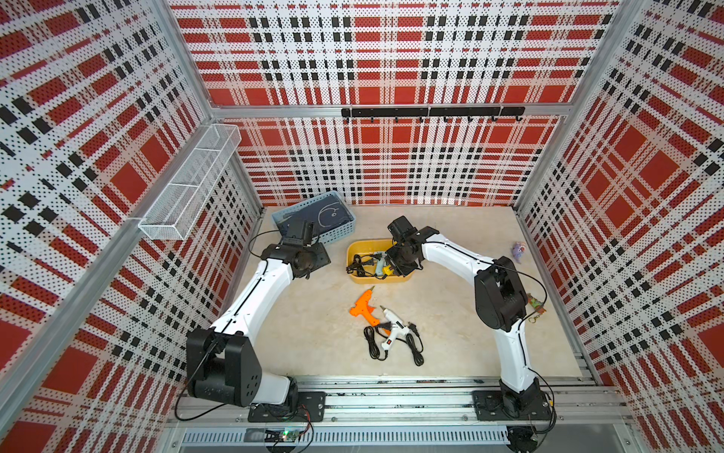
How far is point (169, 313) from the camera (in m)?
0.751
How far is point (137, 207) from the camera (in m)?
0.643
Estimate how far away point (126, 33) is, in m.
0.632
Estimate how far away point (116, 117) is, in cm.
60.2
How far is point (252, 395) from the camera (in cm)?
45.6
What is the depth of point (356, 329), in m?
0.892
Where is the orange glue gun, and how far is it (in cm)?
(361, 307), 92.6 cm
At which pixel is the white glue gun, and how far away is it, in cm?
(398, 328), 87.0 cm
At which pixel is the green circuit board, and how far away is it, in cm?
(271, 435), 73.1 cm
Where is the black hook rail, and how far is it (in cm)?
(493, 111), 89.7 cm
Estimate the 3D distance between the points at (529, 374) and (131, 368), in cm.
91.7
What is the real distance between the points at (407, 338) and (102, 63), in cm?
99.7
